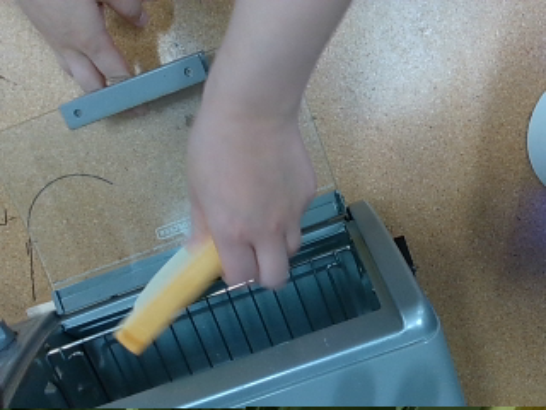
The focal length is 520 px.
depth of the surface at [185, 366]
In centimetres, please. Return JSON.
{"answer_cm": 45.7}
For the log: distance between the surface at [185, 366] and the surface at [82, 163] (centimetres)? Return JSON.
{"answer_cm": 23.0}
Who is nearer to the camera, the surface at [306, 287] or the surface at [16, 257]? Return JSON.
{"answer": "surface at [306, 287]"}
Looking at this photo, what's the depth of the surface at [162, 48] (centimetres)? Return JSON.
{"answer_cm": 50.8}
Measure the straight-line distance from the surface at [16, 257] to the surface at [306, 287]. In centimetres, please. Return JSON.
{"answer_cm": 32.6}
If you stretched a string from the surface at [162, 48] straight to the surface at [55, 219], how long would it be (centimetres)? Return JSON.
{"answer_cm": 20.9}
